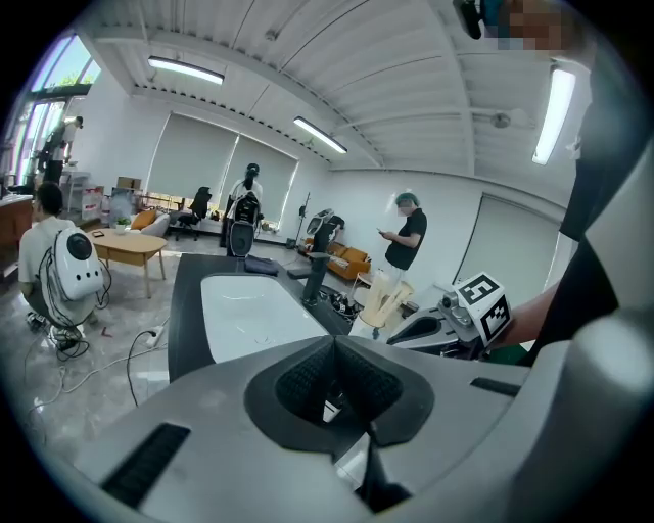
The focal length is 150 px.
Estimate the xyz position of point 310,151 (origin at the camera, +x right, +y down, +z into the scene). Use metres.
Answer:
(-0.528, -3.085, 3.765)

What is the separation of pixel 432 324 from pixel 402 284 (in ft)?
0.534

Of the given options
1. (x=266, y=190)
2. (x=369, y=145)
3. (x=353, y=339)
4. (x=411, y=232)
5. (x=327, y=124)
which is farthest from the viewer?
(x=266, y=190)

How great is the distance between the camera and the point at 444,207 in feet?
7.471

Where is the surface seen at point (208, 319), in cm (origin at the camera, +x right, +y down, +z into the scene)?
(-31.0, 14.9, 32.7)

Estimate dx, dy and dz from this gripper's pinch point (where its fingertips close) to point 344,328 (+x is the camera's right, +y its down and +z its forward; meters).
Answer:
(0.041, 0.155, 0.349)

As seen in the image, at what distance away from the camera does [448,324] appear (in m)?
0.196

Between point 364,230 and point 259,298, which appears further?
point 364,230

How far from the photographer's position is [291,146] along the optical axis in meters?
3.431

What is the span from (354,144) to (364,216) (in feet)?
5.287

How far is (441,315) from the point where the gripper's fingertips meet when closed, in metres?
0.217

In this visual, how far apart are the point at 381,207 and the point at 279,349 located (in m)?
3.507

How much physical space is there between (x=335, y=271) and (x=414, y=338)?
303.4 cm

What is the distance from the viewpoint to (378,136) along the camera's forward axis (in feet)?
7.555

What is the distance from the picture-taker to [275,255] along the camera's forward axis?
3520 mm

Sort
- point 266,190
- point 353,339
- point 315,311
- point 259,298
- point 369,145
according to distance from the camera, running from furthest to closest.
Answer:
point 266,190, point 369,145, point 259,298, point 315,311, point 353,339

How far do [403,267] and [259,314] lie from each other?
4.963 ft

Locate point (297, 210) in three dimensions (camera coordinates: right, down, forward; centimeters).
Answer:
(-90.3, -147.7, 430.1)

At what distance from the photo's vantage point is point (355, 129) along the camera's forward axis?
231.5cm

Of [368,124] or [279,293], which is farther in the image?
[368,124]

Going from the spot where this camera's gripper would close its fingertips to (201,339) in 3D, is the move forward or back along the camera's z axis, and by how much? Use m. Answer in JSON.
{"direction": "forward", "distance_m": 0.130}

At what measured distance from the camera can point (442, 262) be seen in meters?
2.251

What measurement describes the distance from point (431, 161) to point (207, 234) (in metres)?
4.917

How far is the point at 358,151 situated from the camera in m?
3.075

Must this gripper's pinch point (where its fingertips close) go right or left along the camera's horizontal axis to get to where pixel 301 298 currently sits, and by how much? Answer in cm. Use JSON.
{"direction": "left", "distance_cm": 10.7}

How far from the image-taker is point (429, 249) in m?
2.421

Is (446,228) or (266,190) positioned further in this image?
(266,190)
